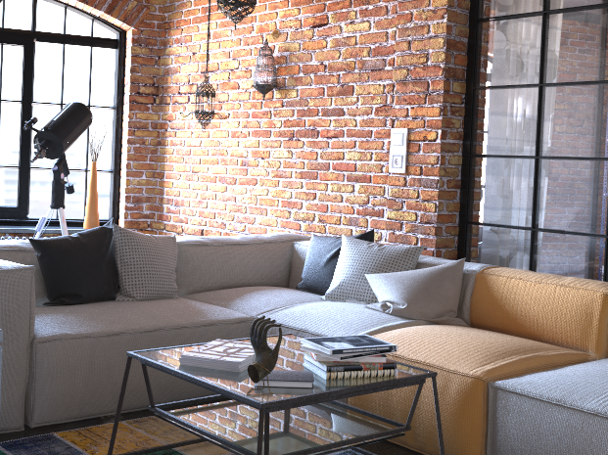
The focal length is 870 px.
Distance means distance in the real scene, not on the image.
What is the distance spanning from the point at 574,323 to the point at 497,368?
0.64m

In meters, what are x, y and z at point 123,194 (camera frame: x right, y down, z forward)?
(-1.45, -0.27, 6.95)

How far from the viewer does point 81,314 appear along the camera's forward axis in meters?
3.81

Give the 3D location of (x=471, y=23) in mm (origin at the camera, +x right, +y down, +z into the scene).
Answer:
(933, -1134, 4804)

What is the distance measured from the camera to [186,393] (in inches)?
154

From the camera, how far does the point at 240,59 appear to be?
6.11m

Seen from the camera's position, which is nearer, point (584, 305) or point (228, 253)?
point (584, 305)

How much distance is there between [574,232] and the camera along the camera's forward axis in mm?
4358

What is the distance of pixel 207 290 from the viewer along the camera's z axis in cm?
477

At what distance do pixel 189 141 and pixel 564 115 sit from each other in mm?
3111

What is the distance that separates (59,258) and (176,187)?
9.00 feet

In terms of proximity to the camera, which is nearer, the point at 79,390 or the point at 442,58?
the point at 79,390

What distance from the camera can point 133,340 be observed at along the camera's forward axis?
3.70 metres

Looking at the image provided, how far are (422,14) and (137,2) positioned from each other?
9.28 feet

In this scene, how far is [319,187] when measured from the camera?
549 centimetres

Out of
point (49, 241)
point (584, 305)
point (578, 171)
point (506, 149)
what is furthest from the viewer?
point (506, 149)

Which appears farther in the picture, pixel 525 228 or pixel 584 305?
pixel 525 228

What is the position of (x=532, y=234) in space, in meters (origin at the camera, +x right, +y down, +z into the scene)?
(1.18, 0.03, 4.54)

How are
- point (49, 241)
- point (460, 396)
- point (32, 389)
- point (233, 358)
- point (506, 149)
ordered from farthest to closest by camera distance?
point (506, 149)
point (49, 241)
point (32, 389)
point (460, 396)
point (233, 358)

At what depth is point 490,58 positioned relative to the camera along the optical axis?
4730 millimetres

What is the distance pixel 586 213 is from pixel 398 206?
1084 millimetres

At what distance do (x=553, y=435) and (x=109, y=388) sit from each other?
5.84 ft

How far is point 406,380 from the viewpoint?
9.42ft
